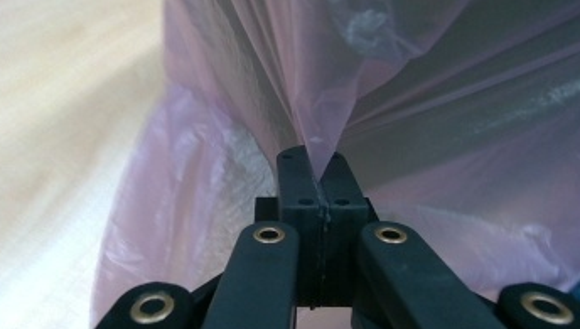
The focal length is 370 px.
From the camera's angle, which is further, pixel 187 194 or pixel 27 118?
pixel 27 118

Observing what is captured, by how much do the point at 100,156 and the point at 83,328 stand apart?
0.101 m

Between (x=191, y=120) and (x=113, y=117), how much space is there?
0.053m

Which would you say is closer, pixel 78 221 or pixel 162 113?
pixel 78 221

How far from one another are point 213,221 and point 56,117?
0.133 metres

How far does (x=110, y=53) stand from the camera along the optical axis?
28.0 cm

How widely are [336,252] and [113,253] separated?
0.455 feet

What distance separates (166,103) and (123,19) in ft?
0.389

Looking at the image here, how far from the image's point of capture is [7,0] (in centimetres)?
31.1

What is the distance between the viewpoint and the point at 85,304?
0.162 metres

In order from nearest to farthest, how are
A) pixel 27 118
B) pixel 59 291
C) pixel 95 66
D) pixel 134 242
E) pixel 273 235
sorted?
1. pixel 273 235
2. pixel 59 291
3. pixel 134 242
4. pixel 27 118
5. pixel 95 66

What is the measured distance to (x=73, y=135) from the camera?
0.224 metres

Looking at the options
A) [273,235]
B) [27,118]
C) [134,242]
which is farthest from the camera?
[27,118]

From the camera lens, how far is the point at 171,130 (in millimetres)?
233

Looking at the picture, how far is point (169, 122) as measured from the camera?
238mm

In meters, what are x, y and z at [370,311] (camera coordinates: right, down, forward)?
(0.016, 0.030, 0.074)

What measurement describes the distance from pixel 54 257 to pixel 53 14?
234mm

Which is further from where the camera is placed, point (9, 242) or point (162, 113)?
point (162, 113)

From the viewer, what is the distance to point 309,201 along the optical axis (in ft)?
0.280

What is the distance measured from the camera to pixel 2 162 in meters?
0.204

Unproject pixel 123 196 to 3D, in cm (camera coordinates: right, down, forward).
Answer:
(-9.3, 1.8, 20.0)

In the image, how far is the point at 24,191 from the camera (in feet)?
0.637

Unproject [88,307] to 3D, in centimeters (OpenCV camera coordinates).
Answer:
(-9.2, 6.5, 16.1)
